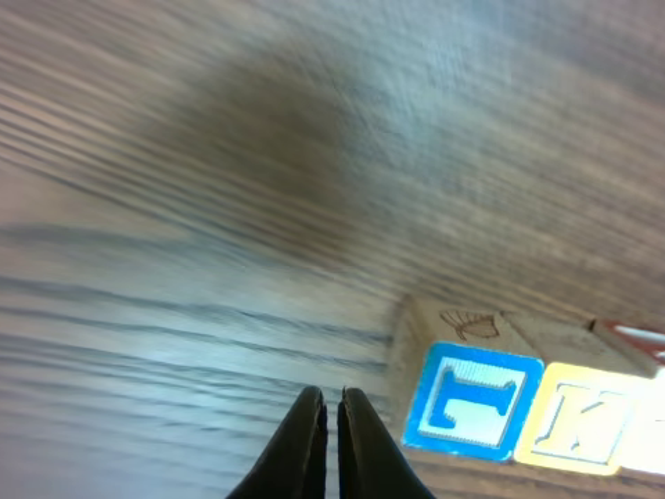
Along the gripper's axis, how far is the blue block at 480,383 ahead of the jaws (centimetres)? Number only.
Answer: 1.4
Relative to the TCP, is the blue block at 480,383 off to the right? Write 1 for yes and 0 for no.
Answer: 1
